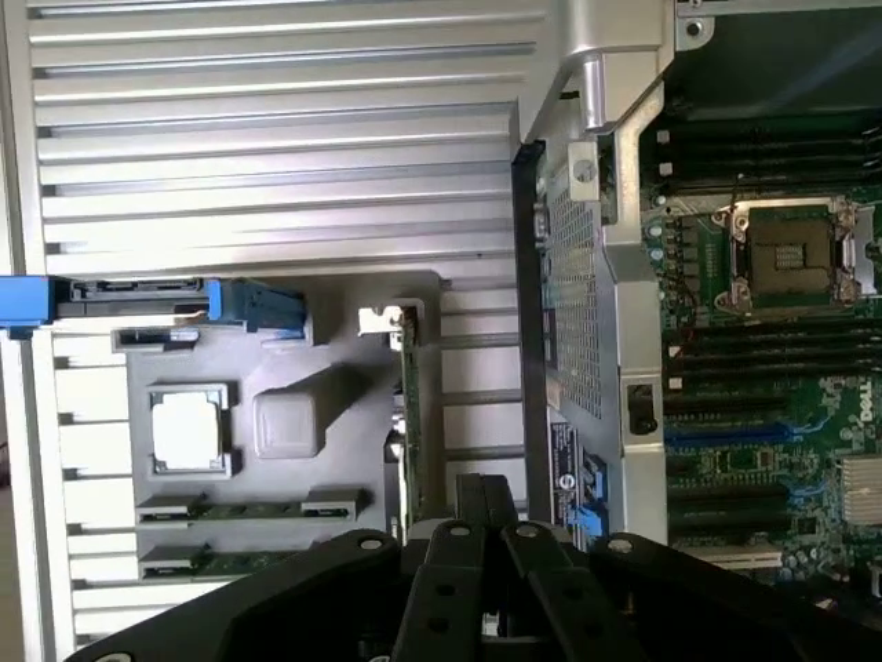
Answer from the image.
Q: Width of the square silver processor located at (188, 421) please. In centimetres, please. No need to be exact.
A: 5 cm
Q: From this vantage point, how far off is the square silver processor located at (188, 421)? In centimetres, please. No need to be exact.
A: 36 cm
